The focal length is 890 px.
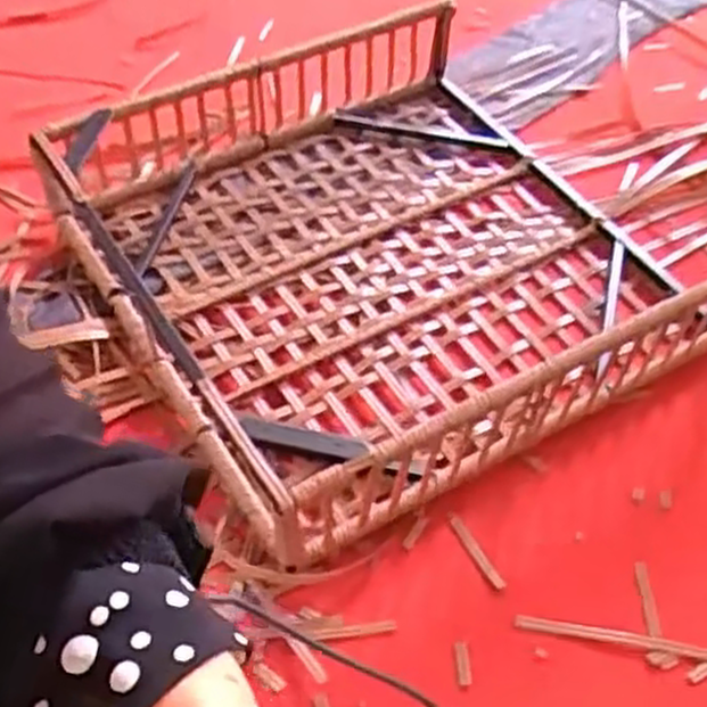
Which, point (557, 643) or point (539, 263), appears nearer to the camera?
point (557, 643)

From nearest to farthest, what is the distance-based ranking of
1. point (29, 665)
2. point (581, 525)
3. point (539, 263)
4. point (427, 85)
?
1. point (29, 665)
2. point (581, 525)
3. point (539, 263)
4. point (427, 85)

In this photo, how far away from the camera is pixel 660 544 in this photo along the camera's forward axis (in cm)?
88.6

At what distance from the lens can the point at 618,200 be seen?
120.8 cm

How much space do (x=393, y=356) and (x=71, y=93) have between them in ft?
2.224

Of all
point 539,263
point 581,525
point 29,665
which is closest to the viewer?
point 29,665

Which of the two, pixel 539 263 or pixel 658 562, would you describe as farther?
pixel 539 263

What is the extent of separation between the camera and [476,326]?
106.2 cm

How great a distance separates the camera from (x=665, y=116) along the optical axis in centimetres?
131.7

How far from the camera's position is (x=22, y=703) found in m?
0.185

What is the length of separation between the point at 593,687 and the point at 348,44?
882 mm

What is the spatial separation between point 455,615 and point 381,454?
183 millimetres

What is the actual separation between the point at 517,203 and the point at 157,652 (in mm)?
1075

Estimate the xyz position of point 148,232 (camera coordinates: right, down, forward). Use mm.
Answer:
(-259, -147, 1162)

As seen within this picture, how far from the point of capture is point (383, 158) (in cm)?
126.4

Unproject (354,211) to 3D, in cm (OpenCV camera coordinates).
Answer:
(0.1, -17.8, 119.6)

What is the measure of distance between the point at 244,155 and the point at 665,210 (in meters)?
0.562

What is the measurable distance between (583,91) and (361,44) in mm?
356

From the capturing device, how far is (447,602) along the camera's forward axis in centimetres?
84.0

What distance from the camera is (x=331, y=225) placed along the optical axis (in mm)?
1183

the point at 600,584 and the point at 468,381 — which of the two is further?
the point at 468,381

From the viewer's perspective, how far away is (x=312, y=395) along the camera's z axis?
3.251ft

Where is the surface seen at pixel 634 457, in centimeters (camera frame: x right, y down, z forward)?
(29.8, 11.2, 94.3)
